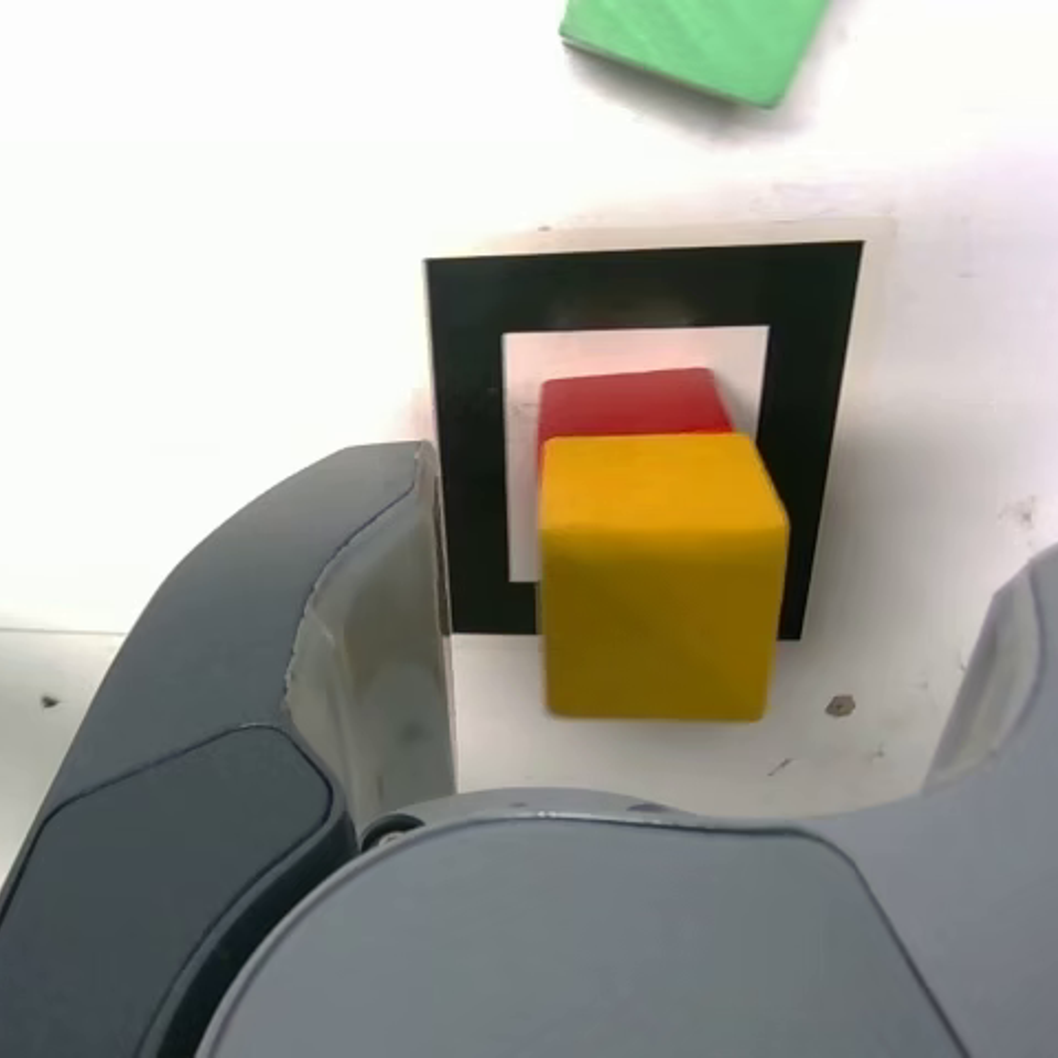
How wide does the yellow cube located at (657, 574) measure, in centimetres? I'd put it at 4.0 centimetres.
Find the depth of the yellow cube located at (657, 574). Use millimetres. About 146 millimetres.
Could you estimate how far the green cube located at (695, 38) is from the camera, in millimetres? 140 millimetres, roughly.
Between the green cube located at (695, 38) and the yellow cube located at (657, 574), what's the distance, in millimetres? Straight line: 88 millimetres.
